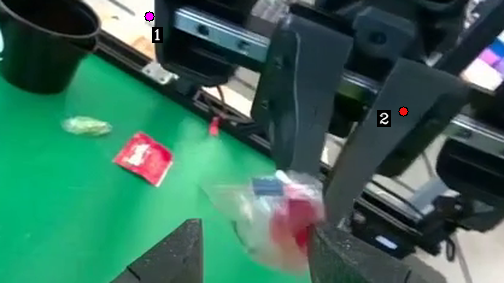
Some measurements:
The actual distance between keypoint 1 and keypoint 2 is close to 311.4 cm.
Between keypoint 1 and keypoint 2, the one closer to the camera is keypoint 2.
